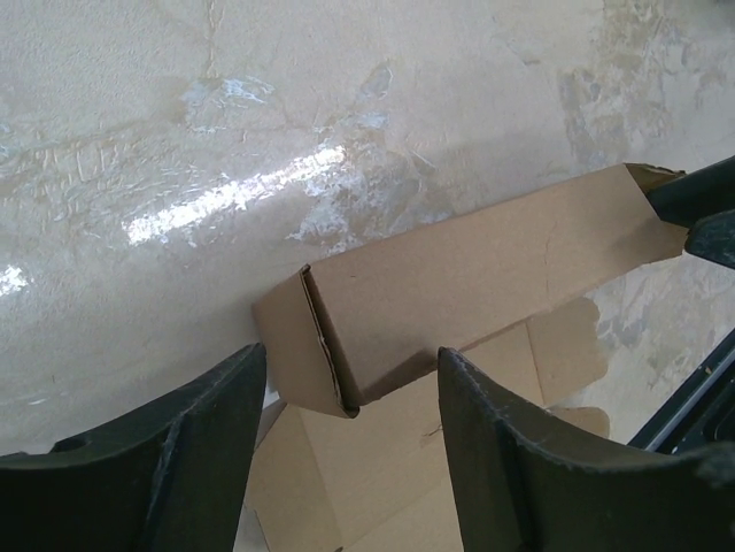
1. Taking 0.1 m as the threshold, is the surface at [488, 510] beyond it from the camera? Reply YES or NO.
NO
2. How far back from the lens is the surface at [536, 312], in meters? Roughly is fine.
0.17 m
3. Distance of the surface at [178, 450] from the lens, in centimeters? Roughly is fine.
8 cm
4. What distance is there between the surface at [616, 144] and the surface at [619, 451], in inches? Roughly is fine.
14 in
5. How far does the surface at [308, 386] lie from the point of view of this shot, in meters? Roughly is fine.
0.18 m
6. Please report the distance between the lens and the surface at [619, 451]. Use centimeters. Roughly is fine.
7 cm
